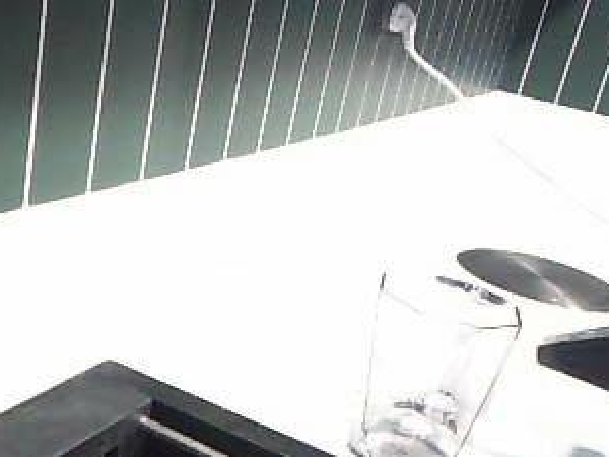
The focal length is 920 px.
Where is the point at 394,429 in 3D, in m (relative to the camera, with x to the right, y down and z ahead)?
(0.050, 0.111, 0.511)

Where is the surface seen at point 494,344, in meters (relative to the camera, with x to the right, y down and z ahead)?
(0.098, 0.061, 0.490)

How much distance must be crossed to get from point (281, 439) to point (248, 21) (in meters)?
0.485

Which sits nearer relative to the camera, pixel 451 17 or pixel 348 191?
pixel 348 191

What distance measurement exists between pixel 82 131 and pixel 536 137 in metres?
1.206

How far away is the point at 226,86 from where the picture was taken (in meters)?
0.886

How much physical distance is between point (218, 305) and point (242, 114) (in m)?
0.281

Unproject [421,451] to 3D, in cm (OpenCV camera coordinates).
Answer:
(6.5, 12.4, 51.3)

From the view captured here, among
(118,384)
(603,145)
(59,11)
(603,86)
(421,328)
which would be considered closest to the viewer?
(421,328)

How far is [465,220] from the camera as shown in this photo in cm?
113.7

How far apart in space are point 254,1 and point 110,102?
0.230 metres

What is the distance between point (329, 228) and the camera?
0.985m

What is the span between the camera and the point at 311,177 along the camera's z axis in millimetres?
1086

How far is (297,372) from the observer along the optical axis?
62.2 centimetres

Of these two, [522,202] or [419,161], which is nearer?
[522,202]

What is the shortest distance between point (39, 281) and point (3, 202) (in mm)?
73

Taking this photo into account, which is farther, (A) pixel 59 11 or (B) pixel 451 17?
(B) pixel 451 17

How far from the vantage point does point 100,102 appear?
699mm

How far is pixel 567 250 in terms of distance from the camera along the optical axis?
1098 millimetres

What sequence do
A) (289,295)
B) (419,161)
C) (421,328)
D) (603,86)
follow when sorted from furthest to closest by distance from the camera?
(603,86) > (419,161) > (289,295) > (421,328)

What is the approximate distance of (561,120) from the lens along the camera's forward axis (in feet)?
6.201

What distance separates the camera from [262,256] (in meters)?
0.846

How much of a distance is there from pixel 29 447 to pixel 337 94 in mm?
788
